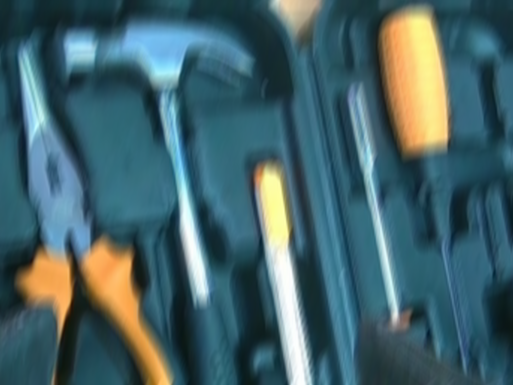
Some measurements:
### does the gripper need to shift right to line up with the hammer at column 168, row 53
no

